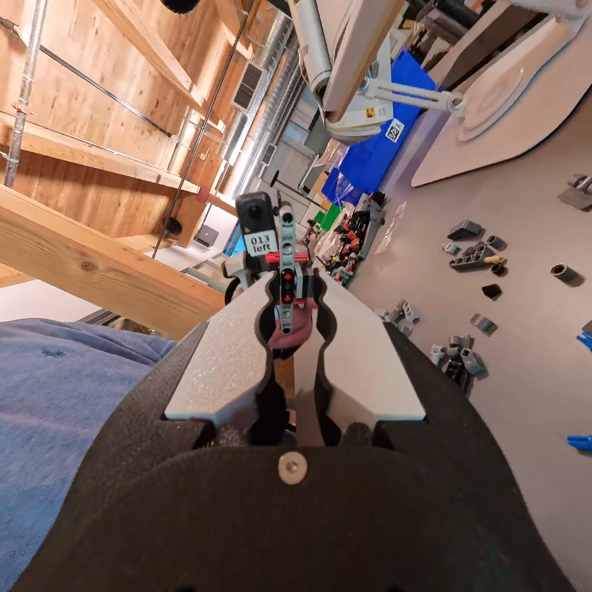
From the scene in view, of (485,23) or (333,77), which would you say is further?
(485,23)

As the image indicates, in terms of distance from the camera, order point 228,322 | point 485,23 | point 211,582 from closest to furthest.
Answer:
point 211,582
point 228,322
point 485,23

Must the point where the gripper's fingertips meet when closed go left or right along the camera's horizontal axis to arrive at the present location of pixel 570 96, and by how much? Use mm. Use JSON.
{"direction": "right", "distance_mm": 208}

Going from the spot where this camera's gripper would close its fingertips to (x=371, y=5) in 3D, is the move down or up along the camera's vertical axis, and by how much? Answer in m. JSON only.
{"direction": "up", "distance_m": 0.216}

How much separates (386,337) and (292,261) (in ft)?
0.217

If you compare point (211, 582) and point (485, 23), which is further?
point (485, 23)

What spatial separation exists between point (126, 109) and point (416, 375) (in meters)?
4.193

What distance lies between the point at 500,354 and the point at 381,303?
0.163m

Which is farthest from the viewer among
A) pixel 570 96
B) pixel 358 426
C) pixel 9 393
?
pixel 9 393

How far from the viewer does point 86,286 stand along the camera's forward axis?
0.808 meters

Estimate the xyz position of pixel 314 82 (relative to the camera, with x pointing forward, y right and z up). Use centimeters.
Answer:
(30.9, 2.4, 26.6)

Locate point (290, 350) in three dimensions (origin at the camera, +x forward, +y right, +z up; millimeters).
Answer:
(314, -6, -68)

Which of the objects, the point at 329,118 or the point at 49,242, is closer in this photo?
the point at 329,118

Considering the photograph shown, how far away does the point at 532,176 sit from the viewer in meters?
0.189

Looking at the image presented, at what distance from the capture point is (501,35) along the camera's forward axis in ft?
1.180

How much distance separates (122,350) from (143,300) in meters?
0.540

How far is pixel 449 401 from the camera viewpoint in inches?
2.61

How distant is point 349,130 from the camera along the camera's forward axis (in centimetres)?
45.6

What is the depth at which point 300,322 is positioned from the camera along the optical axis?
28.7 centimetres

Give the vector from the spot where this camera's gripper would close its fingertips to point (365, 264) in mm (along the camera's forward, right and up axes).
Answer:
(271, 117, 40)

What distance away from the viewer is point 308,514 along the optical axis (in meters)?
0.043

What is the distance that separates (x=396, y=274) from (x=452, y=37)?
0.775 meters

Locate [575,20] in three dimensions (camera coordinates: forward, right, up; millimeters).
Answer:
(206, 232, 229)

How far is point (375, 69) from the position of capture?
1.382 feet

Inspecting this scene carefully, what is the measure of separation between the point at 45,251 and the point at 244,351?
3.400 ft

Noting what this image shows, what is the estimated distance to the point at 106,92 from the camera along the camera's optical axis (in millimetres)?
2578

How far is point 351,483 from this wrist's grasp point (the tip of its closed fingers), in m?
0.117
